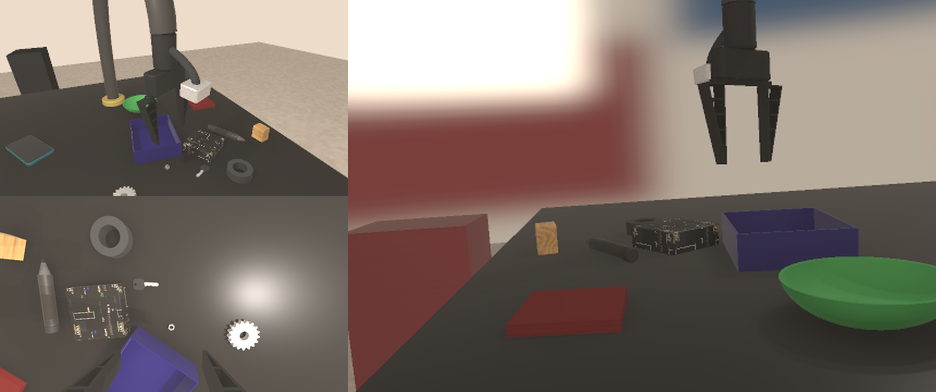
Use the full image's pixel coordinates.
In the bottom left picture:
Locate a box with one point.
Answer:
[99, 311]

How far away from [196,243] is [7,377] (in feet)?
1.354

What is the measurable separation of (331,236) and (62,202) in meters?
0.415

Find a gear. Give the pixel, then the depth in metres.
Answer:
(247, 338), 0.218 metres

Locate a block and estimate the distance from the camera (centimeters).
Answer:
[12, 247], 19.9 centimeters

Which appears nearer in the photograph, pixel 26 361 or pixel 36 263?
pixel 36 263

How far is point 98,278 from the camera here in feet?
0.720

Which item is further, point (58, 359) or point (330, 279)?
point (58, 359)

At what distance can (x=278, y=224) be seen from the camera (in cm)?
20.0

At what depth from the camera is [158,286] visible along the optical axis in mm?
218

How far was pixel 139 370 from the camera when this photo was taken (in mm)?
237

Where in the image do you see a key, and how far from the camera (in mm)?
(142, 284), 216 mm

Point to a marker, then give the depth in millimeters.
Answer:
[48, 299], 211 millimeters

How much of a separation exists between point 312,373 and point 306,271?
179 mm

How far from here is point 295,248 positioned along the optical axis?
20.4cm

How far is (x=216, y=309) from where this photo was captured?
22.1 cm

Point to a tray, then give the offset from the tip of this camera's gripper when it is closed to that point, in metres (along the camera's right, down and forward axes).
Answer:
(151, 368), offset (-0.028, 0.071, 0.110)

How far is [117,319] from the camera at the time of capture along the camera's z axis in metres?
0.199

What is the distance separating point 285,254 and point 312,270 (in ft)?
0.166

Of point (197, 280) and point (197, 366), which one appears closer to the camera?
point (197, 280)

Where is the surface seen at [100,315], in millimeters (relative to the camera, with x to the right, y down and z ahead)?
(-110, 32, 199)

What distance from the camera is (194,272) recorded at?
0.701 ft

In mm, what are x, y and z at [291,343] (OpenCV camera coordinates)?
(200, 83, 225)
